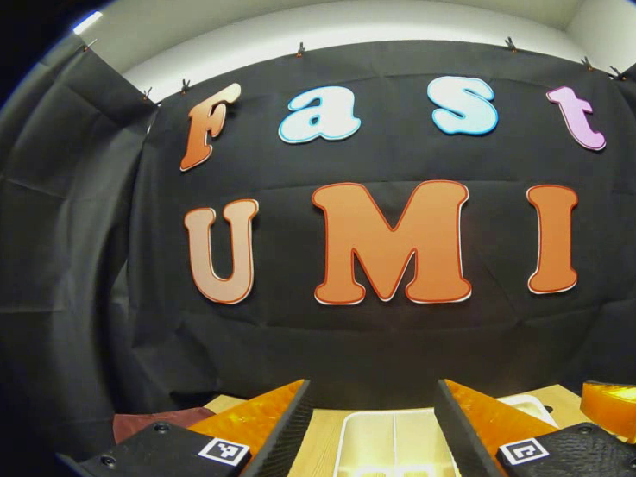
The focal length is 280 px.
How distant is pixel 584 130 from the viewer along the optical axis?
1.566 ft

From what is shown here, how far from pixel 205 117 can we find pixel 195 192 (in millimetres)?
329

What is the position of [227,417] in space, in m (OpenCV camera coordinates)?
(-0.045, 0.086, 0.091)

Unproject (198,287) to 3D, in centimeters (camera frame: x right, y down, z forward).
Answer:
(-38.3, 16.6, 79.9)

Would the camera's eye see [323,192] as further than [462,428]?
Yes

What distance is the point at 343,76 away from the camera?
73.9 cm

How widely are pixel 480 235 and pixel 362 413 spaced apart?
0.522 meters

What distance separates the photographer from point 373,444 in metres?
0.380

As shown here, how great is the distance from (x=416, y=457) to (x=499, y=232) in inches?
24.19

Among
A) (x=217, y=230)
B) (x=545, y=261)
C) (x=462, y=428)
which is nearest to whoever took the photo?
(x=462, y=428)

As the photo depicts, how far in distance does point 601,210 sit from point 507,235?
362mm

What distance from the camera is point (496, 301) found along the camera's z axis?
55.2cm

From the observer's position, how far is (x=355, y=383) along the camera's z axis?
0.648 metres

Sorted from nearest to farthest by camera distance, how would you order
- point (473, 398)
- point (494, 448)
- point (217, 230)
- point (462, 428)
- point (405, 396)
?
point (494, 448) < point (462, 428) < point (473, 398) < point (405, 396) < point (217, 230)

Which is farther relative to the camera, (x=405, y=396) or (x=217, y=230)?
(x=217, y=230)

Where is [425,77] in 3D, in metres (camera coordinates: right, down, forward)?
(0.294, -0.577, 0.661)

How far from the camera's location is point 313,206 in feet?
2.280

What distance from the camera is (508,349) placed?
54.4 centimetres

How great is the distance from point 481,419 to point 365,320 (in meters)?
0.581

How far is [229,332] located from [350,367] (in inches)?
14.73

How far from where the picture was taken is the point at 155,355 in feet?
2.485

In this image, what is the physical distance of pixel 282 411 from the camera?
0.102 metres

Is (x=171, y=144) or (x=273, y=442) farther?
(x=171, y=144)
